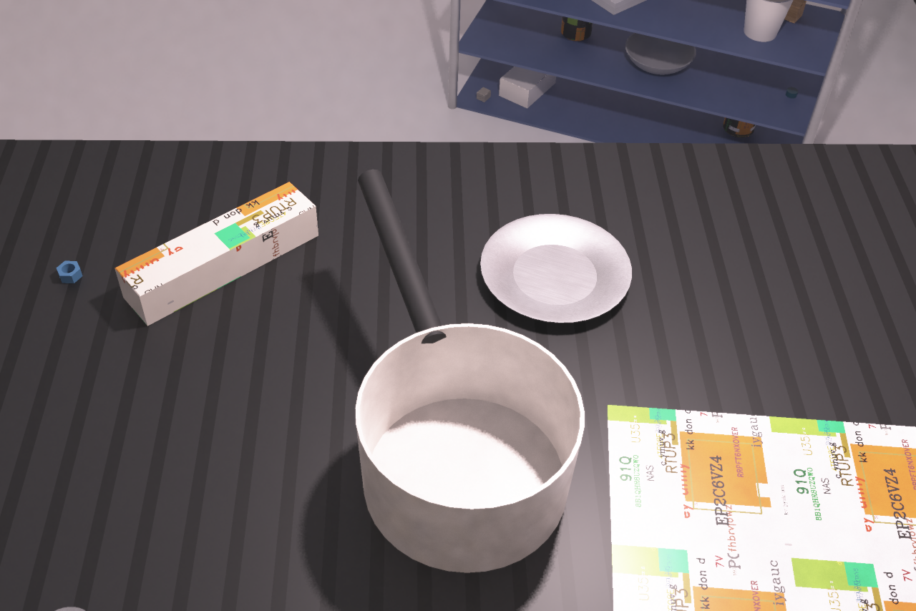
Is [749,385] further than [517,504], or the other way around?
[749,385]

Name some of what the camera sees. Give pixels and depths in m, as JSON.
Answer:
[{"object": "plate", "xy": [556, 267], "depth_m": 1.031}, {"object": "pot", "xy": [461, 428], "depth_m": 0.901}]

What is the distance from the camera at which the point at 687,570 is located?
82.3 cm

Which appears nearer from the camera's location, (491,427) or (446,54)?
(491,427)

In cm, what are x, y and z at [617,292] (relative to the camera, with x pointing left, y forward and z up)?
(-14.7, 99.8, 1.2)

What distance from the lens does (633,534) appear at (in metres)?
0.843

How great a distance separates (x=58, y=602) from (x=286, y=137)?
5.170ft

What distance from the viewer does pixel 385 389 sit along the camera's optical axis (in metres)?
0.860

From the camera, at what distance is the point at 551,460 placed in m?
0.883

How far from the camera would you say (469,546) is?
2.579ft

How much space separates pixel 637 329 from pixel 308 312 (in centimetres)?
30.1

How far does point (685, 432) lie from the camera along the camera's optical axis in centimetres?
91.0

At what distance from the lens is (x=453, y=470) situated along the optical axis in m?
0.873

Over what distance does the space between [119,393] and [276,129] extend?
143.0cm

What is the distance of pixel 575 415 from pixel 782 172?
0.465 metres

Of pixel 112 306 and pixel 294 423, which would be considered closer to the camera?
pixel 294 423

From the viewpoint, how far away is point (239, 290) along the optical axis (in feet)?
3.297

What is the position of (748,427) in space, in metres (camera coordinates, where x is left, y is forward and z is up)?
(-0.247, 0.916, -0.103)
